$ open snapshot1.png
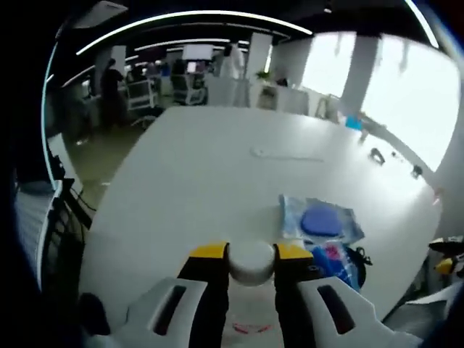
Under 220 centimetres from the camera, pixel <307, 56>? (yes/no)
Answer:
No.
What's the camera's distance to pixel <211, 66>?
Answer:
Around 248.0 centimetres.
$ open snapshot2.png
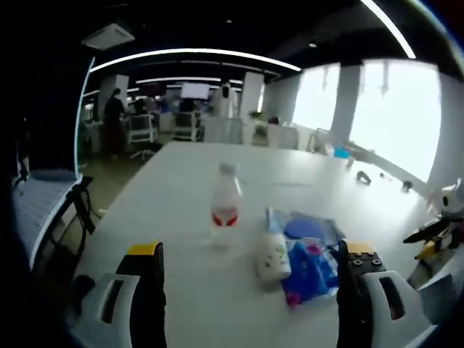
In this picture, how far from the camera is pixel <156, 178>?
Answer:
Around 51.0 centimetres.
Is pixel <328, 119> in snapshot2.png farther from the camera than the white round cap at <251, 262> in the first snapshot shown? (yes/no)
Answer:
Yes.
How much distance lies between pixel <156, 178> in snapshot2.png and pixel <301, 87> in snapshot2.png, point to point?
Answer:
Around 463.6 centimetres.
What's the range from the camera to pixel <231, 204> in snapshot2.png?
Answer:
Around 25.3 centimetres.
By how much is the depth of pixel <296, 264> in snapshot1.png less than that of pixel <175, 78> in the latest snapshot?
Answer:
410.7 centimetres.
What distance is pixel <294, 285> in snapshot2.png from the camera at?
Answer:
Around 21.0 centimetres.
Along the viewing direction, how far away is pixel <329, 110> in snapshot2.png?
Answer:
Around 285.2 centimetres.
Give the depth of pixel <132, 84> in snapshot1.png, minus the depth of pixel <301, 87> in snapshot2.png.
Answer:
-219.3 centimetres.
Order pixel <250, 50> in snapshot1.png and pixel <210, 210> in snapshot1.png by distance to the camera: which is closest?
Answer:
Pixel <210, 210> in snapshot1.png.
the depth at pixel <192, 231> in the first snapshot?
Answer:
Around 27.1 centimetres.
